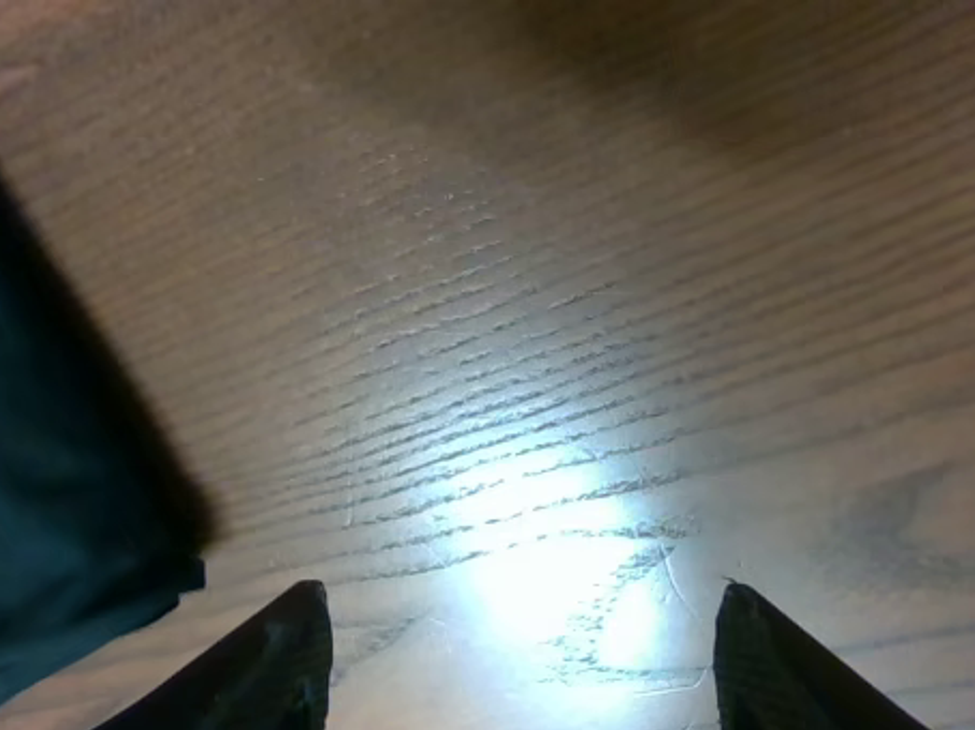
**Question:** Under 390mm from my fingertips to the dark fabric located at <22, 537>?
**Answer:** yes

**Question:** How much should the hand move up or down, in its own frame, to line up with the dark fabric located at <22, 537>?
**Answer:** down: 51mm

